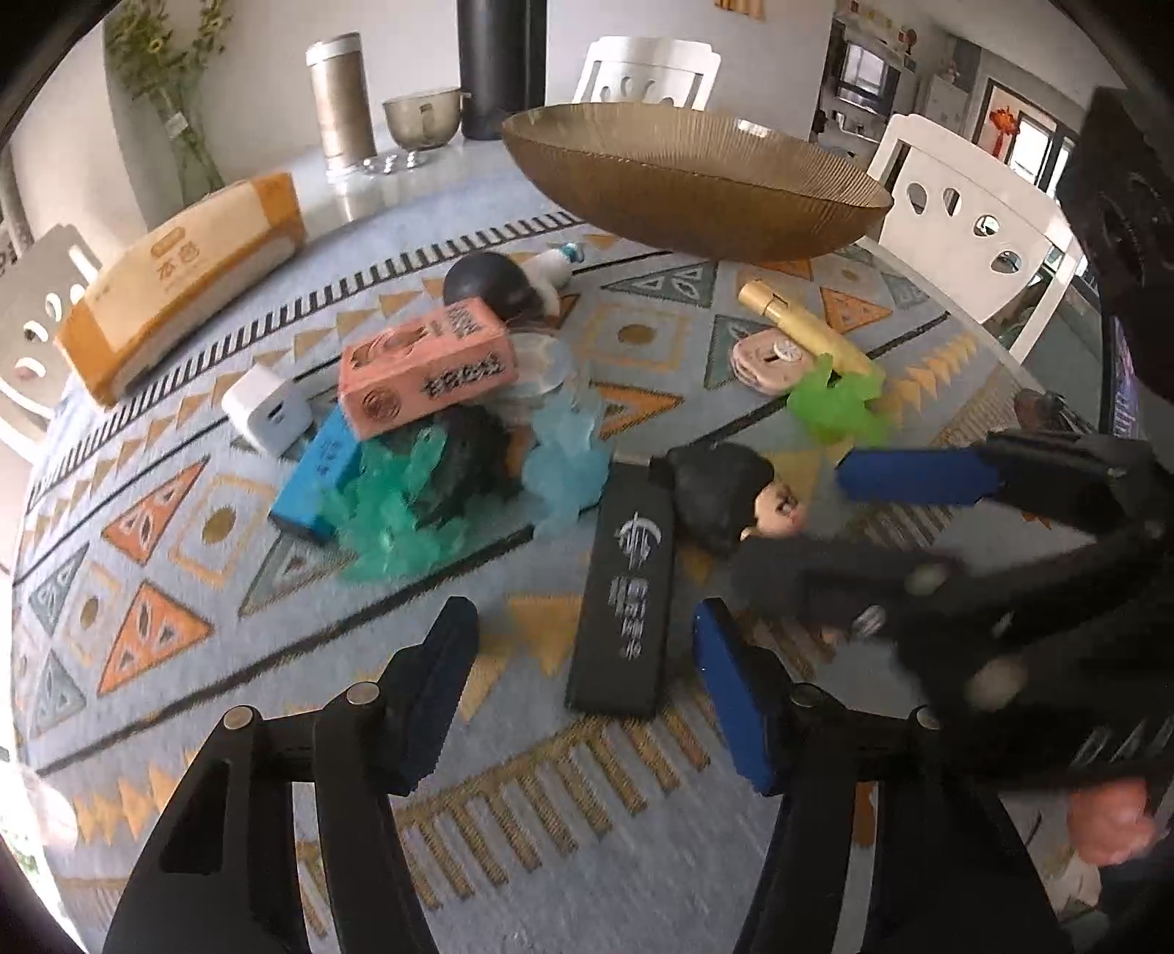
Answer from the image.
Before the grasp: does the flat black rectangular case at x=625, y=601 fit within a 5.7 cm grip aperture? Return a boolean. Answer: true
